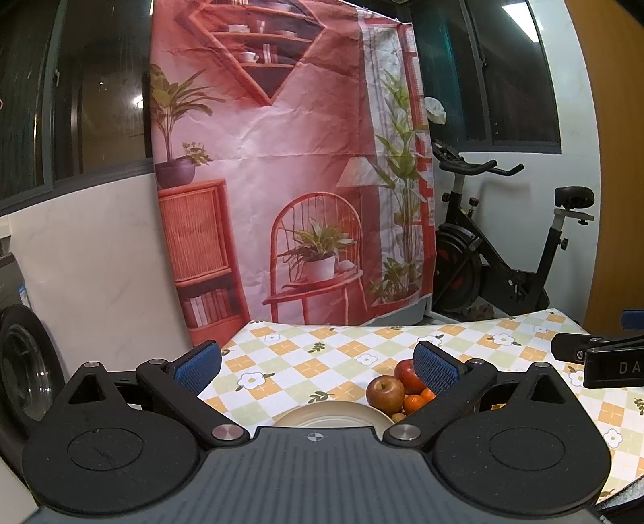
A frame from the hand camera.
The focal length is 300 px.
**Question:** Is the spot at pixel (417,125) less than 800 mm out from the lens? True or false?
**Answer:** false

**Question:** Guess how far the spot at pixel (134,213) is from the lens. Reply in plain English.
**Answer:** That's 1050 mm.

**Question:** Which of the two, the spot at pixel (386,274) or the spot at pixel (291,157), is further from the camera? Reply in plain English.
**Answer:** The more distant is the spot at pixel (386,274).

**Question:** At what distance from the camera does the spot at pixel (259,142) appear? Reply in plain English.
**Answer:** Roughly 967 mm from the viewpoint.

